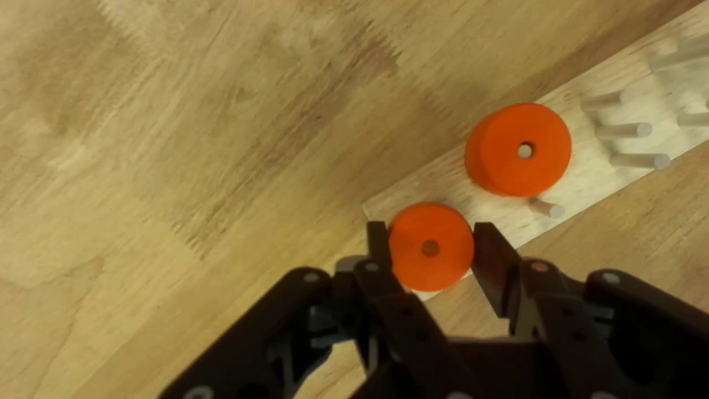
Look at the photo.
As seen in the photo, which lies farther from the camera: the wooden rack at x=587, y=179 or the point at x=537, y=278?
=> The wooden rack at x=587, y=179.
